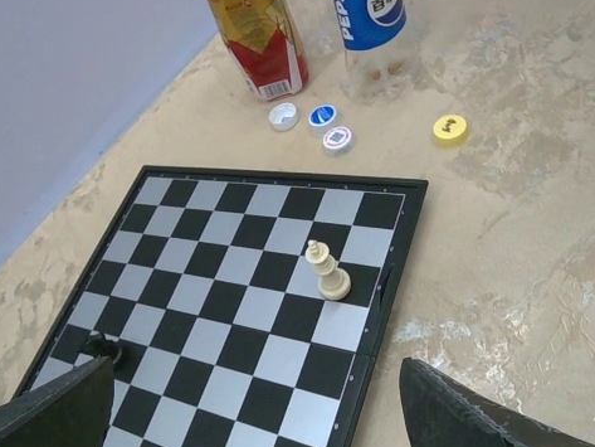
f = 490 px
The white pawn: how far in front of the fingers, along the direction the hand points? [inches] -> 6.5
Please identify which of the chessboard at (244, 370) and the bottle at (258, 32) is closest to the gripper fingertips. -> chessboard
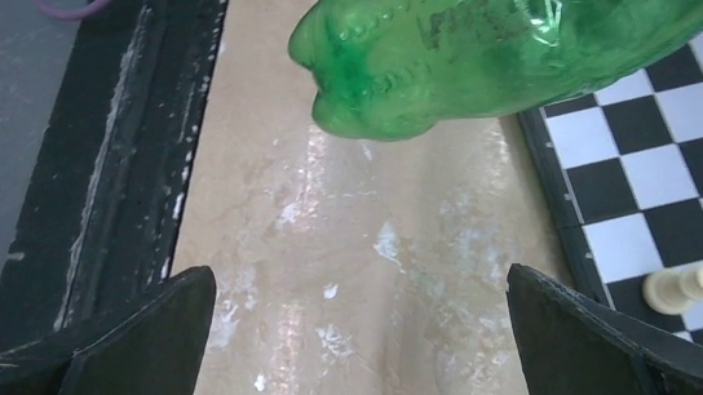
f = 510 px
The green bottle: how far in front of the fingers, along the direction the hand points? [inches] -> 1.3
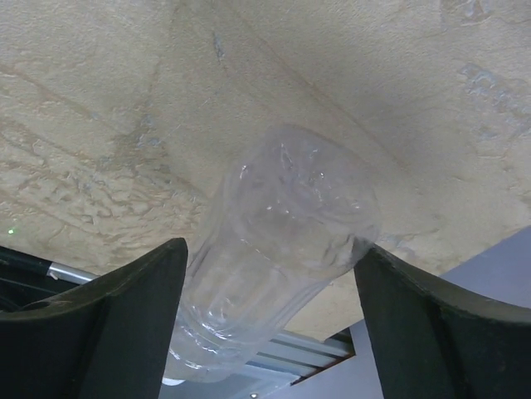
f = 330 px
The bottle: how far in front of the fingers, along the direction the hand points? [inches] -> 0.5
